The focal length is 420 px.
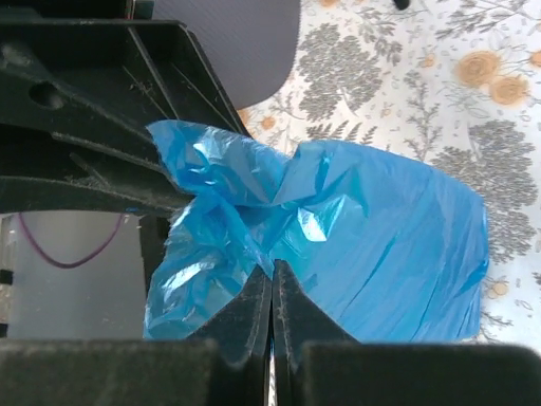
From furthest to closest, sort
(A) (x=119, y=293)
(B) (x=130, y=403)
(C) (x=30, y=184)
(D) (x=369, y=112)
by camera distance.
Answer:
(A) (x=119, y=293) → (D) (x=369, y=112) → (C) (x=30, y=184) → (B) (x=130, y=403)

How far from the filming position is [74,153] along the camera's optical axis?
14.9 centimetres

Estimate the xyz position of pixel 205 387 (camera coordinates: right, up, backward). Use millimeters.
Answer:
(-5, -15, -33)

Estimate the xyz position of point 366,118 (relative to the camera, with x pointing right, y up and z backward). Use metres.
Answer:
(0.106, 0.092, -0.459)

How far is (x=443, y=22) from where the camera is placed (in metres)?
0.442

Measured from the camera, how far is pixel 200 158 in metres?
0.140

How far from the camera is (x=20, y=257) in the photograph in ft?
2.717

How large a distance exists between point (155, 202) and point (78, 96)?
0.142 feet

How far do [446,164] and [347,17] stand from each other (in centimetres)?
24.8

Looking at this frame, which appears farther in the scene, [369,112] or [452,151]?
[369,112]

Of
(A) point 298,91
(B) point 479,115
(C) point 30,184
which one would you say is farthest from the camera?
(A) point 298,91

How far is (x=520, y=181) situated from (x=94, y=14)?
1.119ft

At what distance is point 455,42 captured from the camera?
1.396 ft

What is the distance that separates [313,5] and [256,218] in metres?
0.494

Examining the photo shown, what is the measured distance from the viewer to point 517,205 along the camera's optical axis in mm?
344

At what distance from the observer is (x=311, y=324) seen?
8.8cm

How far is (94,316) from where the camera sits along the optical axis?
629mm

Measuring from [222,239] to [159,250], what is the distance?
46.1 centimetres

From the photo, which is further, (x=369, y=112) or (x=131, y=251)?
(x=131, y=251)

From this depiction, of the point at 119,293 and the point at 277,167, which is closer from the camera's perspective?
the point at 277,167

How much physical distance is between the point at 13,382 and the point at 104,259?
679 millimetres

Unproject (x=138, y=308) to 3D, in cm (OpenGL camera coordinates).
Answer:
(-18.3, -14.7, -57.6)

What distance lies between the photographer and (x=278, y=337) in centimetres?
8.1
